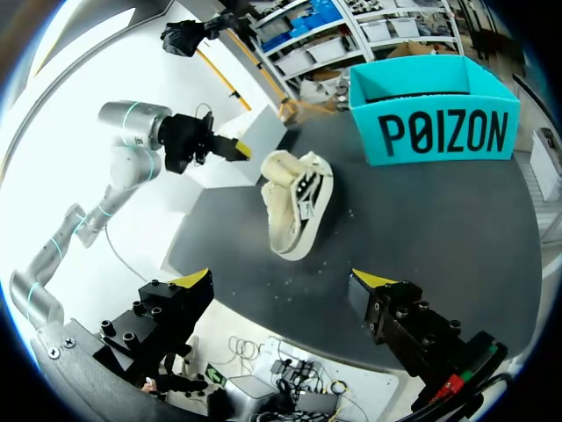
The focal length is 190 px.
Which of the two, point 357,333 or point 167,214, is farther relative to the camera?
point 167,214

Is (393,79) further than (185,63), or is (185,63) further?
(185,63)

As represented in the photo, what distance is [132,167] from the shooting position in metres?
0.298

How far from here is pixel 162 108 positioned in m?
0.272

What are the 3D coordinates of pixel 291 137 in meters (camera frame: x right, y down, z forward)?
(0.039, -0.263, 0.653)

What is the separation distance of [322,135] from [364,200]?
0.302m

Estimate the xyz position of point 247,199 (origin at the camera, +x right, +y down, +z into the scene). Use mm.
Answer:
(-109, -31, 588)

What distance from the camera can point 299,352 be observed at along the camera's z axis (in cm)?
75.9

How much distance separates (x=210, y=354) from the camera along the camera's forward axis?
3.696 feet

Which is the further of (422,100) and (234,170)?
(234,170)

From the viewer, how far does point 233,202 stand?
62.8 cm

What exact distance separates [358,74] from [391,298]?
0.596 metres

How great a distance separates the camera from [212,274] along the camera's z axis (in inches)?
19.10

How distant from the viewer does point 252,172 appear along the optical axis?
59.5cm

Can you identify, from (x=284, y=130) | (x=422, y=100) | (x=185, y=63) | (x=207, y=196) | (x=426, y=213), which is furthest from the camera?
(x=185, y=63)

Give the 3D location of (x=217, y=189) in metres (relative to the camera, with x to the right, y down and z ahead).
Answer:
(-0.273, -0.083, 0.759)

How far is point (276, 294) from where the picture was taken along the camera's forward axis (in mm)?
346

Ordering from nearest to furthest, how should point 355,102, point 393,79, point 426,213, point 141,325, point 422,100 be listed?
point 141,325, point 422,100, point 426,213, point 355,102, point 393,79

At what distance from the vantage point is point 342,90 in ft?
4.984

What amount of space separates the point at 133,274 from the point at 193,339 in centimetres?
81.9

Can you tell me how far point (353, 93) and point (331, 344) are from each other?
50.0 cm

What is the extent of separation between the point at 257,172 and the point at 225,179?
13.7 cm

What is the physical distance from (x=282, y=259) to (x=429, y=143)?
39.5cm
